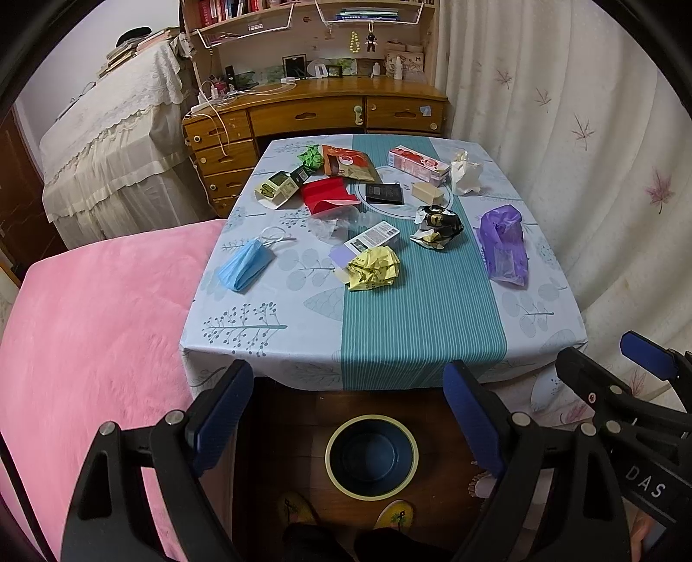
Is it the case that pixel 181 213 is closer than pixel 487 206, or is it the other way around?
pixel 487 206

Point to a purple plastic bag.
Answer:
(505, 244)

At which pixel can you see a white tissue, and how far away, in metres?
(464, 174), 0.445 metres

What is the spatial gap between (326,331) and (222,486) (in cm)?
49.4

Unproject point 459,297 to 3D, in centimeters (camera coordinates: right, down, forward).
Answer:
(16.4, 0.7, 35.8)

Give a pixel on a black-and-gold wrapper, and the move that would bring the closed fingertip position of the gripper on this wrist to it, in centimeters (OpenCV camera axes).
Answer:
(438, 226), offset (14.2, -13.5, 24.9)

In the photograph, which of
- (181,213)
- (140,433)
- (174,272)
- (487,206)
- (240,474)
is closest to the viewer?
(140,433)

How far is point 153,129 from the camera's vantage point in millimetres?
804

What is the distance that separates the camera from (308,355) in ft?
1.058

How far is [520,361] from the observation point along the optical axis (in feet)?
1.085

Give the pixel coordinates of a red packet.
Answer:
(325,195)

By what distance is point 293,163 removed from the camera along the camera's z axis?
1.936ft

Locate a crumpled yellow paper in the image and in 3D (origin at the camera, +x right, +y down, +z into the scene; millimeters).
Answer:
(374, 268), at (38, -30, 337)

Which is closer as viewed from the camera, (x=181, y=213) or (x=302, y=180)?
(x=302, y=180)

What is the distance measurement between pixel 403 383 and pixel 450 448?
24.08 inches

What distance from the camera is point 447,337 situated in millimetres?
325

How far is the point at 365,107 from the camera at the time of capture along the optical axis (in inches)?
34.43

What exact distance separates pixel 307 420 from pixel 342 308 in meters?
0.663

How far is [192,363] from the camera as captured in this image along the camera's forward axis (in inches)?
13.77

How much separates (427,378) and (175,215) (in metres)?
1.399

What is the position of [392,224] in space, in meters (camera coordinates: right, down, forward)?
(0.083, -0.118, 0.447)

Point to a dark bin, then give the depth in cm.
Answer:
(371, 454), 76.8 cm

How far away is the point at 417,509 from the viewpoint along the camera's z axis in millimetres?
645
